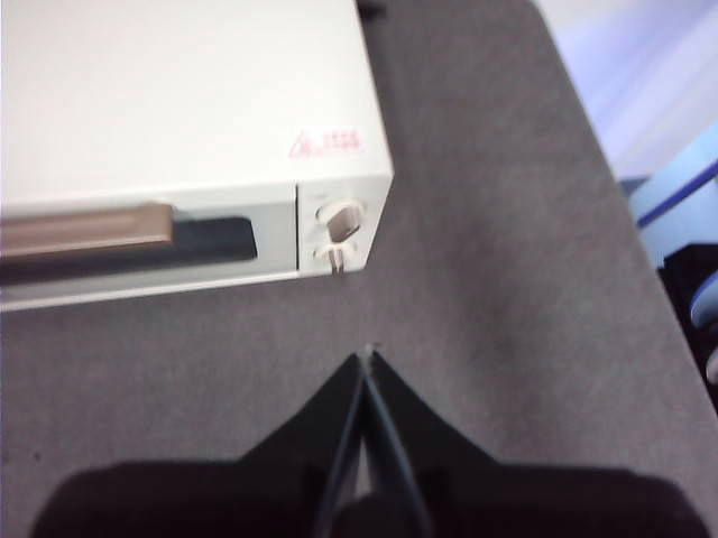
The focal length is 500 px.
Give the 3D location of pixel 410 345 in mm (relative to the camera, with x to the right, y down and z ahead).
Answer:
(42, 78, 503)

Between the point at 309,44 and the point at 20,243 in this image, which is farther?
the point at 309,44

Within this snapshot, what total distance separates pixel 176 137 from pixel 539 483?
0.317m

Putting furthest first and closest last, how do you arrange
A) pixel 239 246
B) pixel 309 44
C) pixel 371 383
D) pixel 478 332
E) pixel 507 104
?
1. pixel 507 104
2. pixel 478 332
3. pixel 239 246
4. pixel 309 44
5. pixel 371 383

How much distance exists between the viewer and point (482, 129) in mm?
617

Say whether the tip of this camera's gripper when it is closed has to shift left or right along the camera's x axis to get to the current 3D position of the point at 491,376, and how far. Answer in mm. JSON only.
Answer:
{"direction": "right", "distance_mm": 123}

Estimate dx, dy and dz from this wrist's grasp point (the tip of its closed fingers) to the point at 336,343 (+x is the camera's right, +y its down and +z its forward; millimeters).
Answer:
(-31, 49, 360)

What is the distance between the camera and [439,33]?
669mm

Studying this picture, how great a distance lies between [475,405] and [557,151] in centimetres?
33.0

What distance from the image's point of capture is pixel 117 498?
53 millimetres

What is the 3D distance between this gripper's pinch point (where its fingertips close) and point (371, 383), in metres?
0.024

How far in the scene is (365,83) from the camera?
0.358 metres

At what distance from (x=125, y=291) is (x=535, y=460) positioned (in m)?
0.408

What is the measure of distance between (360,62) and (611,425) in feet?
1.357

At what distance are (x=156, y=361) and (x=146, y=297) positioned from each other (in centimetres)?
6.4

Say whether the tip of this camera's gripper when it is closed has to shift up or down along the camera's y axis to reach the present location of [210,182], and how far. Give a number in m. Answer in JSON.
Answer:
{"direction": "up", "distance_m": 0.078}

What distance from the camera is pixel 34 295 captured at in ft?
1.407

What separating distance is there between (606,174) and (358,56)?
39.1cm

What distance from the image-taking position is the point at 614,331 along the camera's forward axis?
539 mm

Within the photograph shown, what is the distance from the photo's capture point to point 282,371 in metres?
0.477

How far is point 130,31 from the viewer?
34.8cm

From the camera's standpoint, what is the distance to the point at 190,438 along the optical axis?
44.3 centimetres

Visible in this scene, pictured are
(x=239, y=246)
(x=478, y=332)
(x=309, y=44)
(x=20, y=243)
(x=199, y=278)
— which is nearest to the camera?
(x=20, y=243)

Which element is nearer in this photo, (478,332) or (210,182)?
(210,182)

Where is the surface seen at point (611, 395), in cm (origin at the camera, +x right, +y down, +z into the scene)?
(24.6, 12.9, 51.3)

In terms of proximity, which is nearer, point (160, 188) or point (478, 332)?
point (160, 188)

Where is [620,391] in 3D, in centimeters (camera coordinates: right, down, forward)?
(25.6, 12.6, 51.5)
